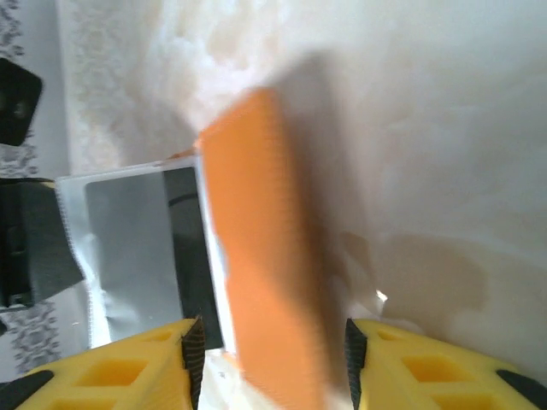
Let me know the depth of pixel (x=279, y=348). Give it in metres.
0.111
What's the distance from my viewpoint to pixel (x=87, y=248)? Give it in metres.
0.155
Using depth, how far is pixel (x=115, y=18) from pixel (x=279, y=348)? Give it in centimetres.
25.6
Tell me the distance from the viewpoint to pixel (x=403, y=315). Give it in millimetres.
87
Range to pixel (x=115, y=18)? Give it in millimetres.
242
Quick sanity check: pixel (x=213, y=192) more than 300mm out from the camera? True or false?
false
